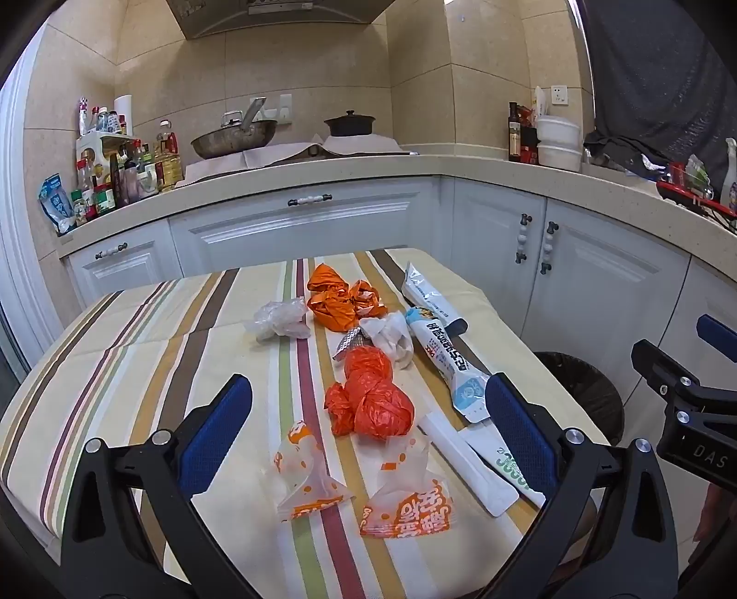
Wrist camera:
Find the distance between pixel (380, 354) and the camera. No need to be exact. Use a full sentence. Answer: The distance between the lens and pixel (380, 354) is 219 millimeters.
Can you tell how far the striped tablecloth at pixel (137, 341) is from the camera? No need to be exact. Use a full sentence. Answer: As far as I can tell, the striped tablecloth at pixel (137, 341) is 298 millimeters from the camera.
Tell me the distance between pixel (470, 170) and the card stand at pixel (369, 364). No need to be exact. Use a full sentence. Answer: I can't answer that: there isn't a card stand in the photo.
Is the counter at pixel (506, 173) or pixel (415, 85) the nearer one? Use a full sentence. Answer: Looking at the counter at pixel (506, 173) and pixel (415, 85), the camera sits closer to the counter at pixel (506, 173).
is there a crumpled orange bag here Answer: yes
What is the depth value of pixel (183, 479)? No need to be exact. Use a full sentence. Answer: In camera coordinates, pixel (183, 479) has a depth of 51 millimeters.
